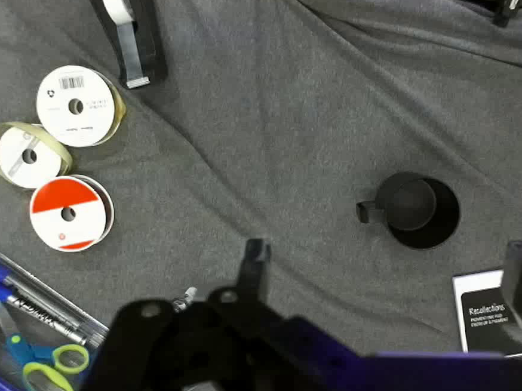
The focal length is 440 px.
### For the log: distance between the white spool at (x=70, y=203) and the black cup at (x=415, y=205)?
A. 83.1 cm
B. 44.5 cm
B

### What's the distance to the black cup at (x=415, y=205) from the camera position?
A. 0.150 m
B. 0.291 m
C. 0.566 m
C

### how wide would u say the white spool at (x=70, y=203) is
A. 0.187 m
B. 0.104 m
B

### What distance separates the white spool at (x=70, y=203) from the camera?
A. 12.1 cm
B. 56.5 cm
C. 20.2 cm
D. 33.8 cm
B

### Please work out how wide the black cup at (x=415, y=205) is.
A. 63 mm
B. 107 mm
B

